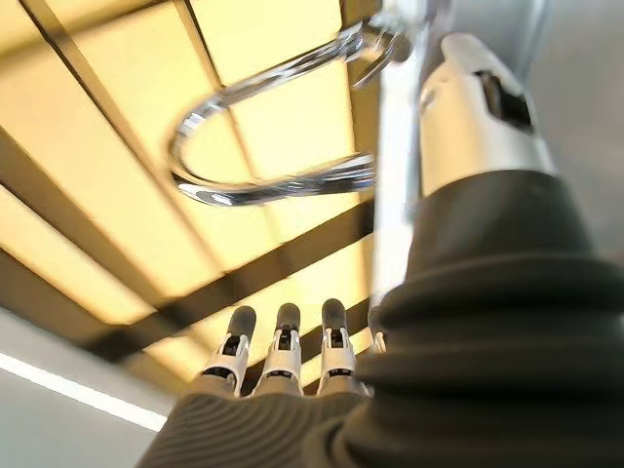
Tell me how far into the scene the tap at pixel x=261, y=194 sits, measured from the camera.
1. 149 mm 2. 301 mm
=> 2
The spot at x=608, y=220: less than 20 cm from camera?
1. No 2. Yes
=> 1
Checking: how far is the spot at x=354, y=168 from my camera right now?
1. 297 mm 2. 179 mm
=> 1
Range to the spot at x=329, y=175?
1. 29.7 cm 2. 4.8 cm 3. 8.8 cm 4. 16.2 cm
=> 1
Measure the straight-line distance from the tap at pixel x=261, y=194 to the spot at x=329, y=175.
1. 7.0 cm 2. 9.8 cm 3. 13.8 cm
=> 1
